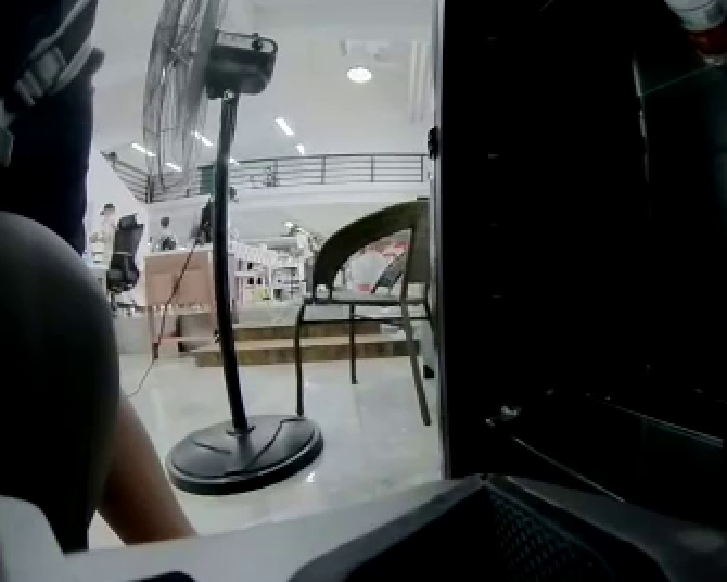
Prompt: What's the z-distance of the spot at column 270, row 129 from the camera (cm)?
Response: 581.8 cm

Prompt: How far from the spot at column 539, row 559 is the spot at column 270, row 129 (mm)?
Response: 6667 mm

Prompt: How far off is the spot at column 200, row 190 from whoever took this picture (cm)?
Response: 591.0 cm

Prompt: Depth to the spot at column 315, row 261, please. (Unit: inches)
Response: 39.6 in

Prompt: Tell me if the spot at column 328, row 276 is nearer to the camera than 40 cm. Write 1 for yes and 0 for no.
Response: 0

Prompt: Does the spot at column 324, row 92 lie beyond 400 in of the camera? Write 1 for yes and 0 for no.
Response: 0

